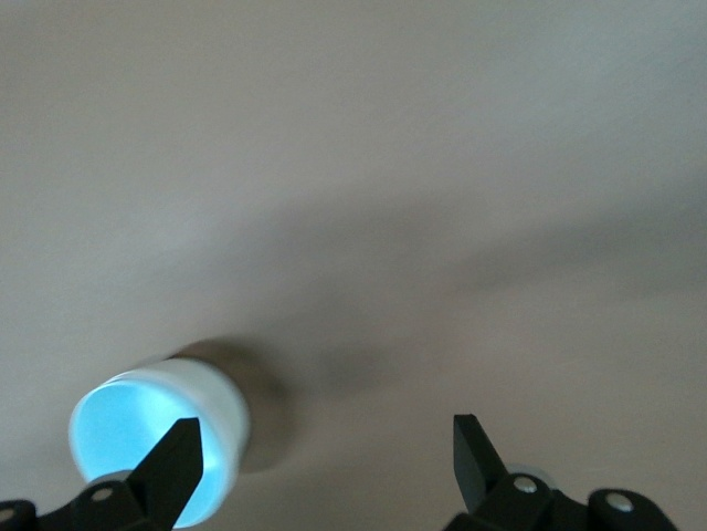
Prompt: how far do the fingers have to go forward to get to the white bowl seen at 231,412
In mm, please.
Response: Approx. 144 mm.

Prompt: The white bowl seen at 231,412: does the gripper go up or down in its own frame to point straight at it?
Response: Down.

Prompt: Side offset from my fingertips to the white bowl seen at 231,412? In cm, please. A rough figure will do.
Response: 8 cm left.

